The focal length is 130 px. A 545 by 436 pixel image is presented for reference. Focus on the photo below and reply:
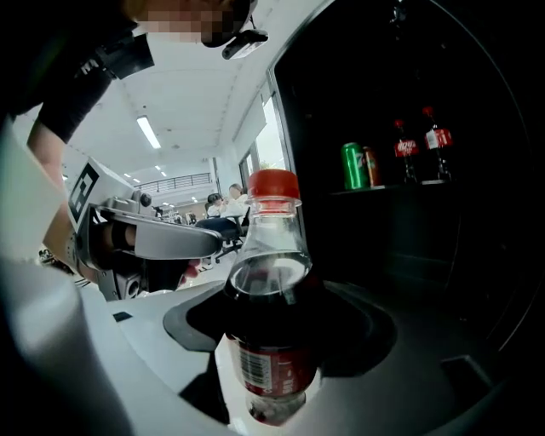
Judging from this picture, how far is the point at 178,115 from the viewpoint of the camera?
1.818 m

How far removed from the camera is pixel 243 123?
7.446 feet

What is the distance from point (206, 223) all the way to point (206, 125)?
8.344ft

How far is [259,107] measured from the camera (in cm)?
165.3

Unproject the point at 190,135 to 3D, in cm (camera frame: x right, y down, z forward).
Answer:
(-213.3, -206.2, 259.9)

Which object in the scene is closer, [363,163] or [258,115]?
[363,163]

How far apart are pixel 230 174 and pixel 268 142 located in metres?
1.582

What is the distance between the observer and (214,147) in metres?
3.498

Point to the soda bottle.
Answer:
[271,324]

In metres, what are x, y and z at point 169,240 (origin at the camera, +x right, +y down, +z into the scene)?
(-0.081, 0.018, 0.083)

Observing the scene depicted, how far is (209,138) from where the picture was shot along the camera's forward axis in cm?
297.9

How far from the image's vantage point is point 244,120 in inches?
85.87

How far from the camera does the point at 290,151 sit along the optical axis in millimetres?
243

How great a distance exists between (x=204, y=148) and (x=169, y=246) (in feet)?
14.348

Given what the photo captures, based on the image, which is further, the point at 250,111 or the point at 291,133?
the point at 250,111

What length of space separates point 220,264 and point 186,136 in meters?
3.219

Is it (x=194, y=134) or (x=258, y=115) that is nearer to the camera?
(x=258, y=115)

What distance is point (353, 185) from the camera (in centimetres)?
28.5
